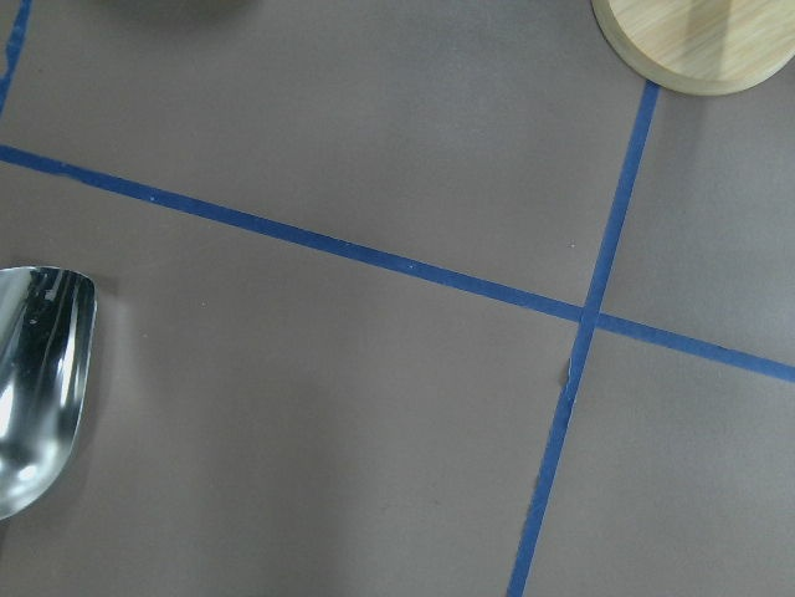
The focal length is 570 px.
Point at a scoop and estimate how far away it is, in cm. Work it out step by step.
Position in the image: (47, 304)
Endpoints: (47, 268), (47, 488)
Apparent size = 488 - 268 = 220 px
Physical size ≈ 13.1 cm
Distance from the camera = focal length × physical size / apparent size = 570 × 13.1 / 220 = 33.9 cm
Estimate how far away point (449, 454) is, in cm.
36.3
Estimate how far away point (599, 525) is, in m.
0.364
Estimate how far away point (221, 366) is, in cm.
36.2
